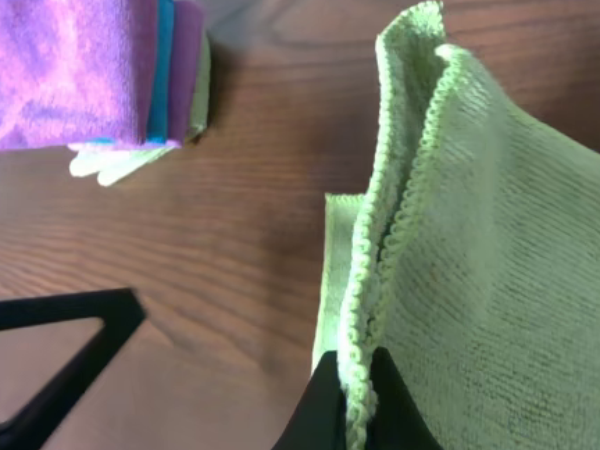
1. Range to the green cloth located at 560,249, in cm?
14.2 centimeters.
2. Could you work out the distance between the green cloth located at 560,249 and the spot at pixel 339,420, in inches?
Roughly 4.4 inches in a straight line.
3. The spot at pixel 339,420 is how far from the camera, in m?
About 0.068 meters from the camera.
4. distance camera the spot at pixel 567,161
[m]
It's 0.144 meters away.
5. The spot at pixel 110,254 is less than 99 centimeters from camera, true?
yes
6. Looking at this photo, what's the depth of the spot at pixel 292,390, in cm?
Depth: 24.9 centimeters.
